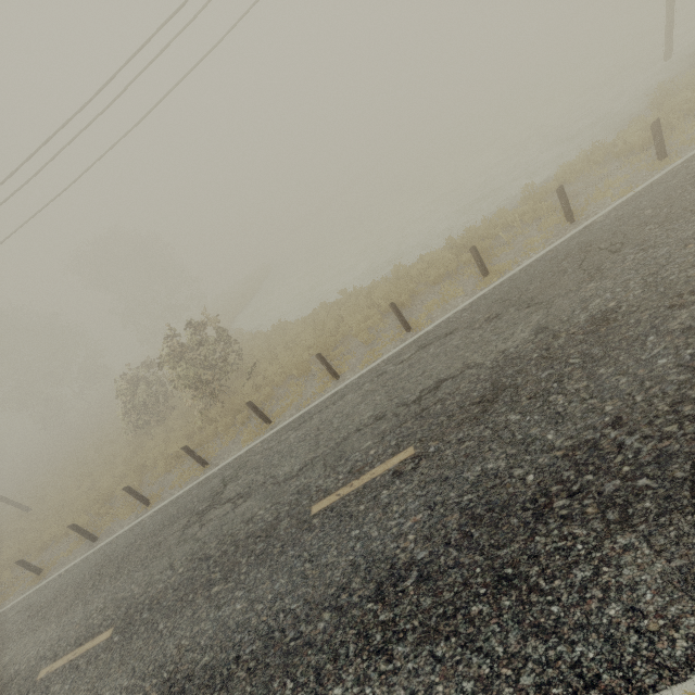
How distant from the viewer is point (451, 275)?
11.2 meters

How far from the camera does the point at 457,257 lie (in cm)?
1188

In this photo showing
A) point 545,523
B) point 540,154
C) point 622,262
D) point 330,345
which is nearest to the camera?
point 545,523

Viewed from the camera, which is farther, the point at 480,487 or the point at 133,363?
the point at 133,363

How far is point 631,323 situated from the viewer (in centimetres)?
539

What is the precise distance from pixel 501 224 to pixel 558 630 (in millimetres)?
11080

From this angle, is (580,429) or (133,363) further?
(133,363)

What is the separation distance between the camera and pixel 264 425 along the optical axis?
34.5ft

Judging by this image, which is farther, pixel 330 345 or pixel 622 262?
pixel 330 345

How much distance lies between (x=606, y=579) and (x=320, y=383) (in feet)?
25.6

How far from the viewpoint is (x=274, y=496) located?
24.4 feet

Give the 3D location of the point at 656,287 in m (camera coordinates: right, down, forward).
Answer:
(5.00, -0.98, 5.63)

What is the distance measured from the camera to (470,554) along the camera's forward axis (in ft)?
14.1

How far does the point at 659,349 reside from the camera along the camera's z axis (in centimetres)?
481

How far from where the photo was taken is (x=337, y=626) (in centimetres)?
459

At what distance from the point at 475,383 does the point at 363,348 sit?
4.95m

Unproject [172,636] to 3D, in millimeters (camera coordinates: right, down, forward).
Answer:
(-3091, 5101, 6125)

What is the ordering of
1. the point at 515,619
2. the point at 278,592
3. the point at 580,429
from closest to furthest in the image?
the point at 515,619, the point at 580,429, the point at 278,592

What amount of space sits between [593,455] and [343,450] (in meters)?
4.36

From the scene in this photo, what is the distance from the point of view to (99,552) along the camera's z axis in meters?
10.6

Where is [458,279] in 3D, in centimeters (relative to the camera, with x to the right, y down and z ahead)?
(339, -207, 1058)
